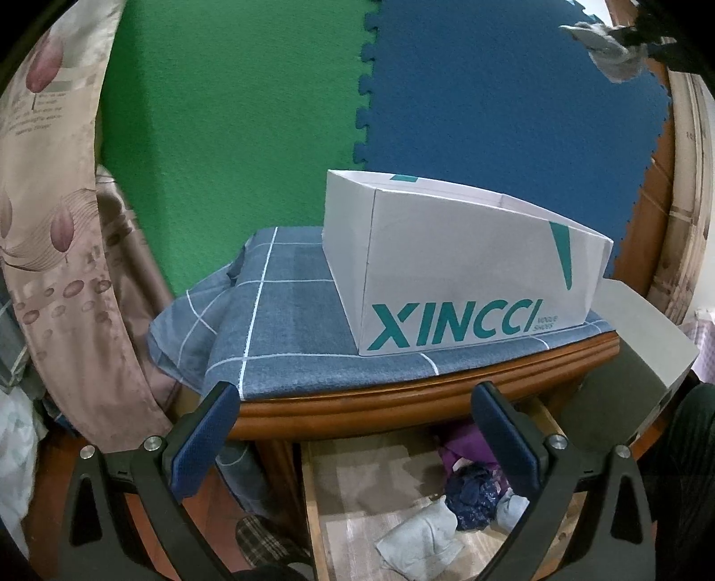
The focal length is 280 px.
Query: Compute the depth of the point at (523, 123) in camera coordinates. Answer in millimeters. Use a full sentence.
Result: Along the camera's viewing axis, the point at (523, 123) is 509mm out.
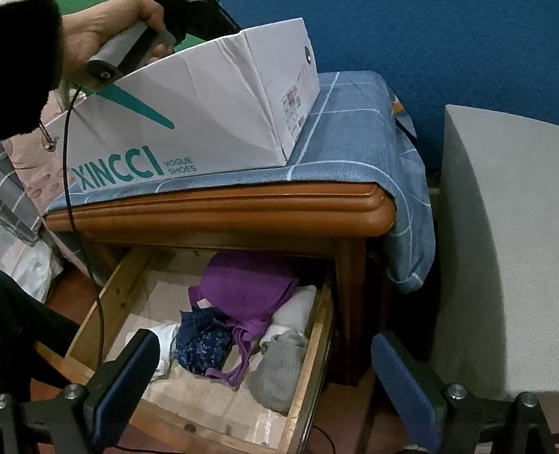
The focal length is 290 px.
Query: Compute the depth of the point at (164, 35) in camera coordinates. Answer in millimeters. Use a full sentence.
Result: Along the camera's viewing axis, the point at (164, 35) is 224mm out.
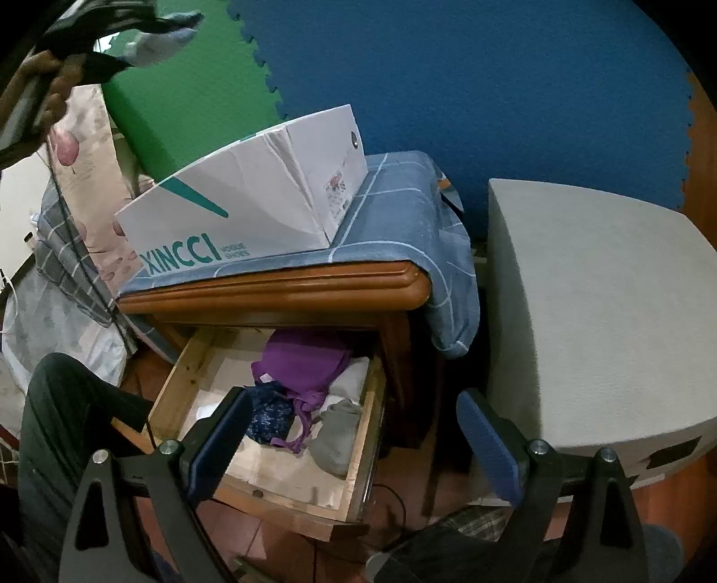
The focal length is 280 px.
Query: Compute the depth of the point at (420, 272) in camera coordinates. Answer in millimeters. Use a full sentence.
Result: Along the camera's viewing axis, the point at (420, 272) is 202mm out.
